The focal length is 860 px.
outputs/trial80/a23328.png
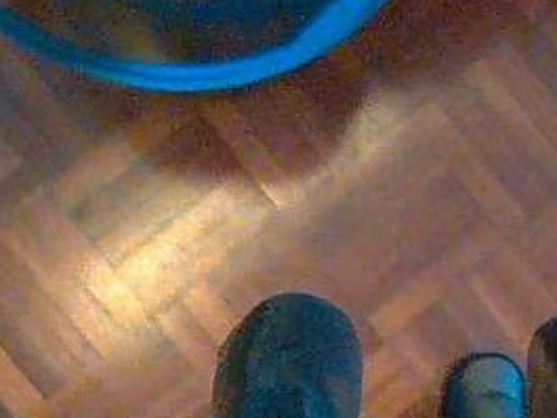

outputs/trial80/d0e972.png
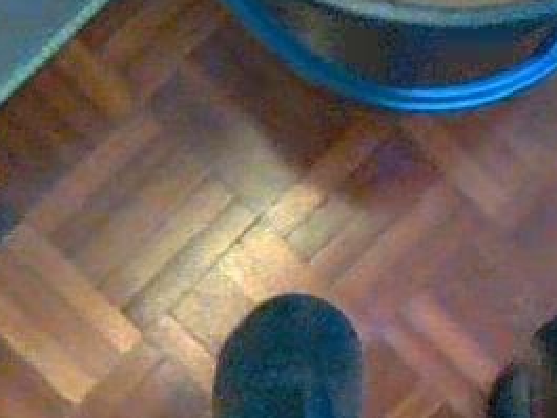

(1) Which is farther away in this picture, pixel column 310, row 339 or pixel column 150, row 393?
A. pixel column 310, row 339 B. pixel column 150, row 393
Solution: B
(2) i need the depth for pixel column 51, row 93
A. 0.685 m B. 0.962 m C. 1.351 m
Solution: A
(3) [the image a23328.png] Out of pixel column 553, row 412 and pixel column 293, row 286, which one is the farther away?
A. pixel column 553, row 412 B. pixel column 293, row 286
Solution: B
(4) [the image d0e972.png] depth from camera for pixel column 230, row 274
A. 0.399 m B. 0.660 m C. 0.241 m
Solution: B
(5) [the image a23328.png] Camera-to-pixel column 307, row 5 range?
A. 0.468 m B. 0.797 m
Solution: A
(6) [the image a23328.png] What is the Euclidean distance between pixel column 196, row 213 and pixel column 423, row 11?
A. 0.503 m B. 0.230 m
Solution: B
